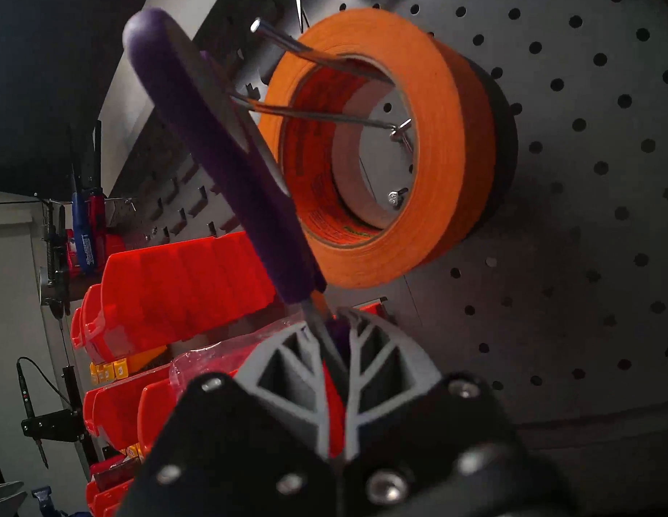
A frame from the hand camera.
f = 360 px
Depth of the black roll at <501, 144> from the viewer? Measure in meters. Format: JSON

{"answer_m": 0.148}

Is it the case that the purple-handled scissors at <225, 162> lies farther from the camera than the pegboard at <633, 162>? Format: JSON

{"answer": false}

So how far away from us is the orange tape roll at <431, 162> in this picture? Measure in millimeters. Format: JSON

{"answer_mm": 127}

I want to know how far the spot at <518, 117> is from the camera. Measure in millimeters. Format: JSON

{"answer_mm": 186}

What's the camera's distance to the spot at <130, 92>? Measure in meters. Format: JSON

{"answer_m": 0.908}

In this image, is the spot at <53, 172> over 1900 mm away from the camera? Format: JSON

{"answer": false}

